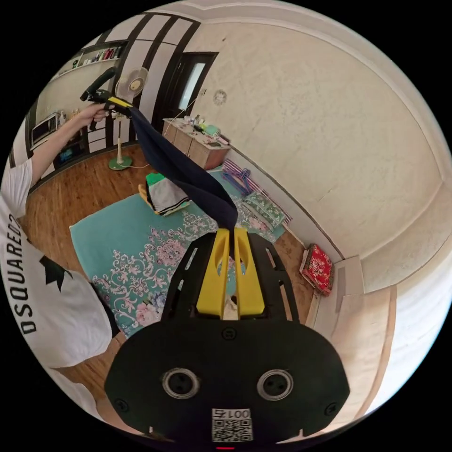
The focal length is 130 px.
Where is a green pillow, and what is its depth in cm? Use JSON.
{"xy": [256, 203], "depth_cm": 150.5}
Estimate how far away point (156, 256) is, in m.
0.819
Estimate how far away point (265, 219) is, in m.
1.516
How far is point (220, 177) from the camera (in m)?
1.698
